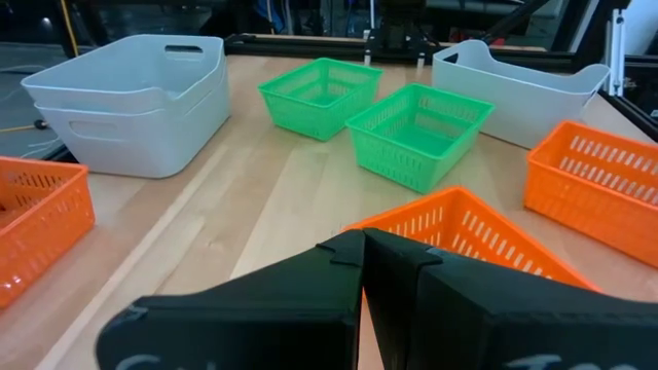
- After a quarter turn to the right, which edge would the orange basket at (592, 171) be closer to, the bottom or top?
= bottom
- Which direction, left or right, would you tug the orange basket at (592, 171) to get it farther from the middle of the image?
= right
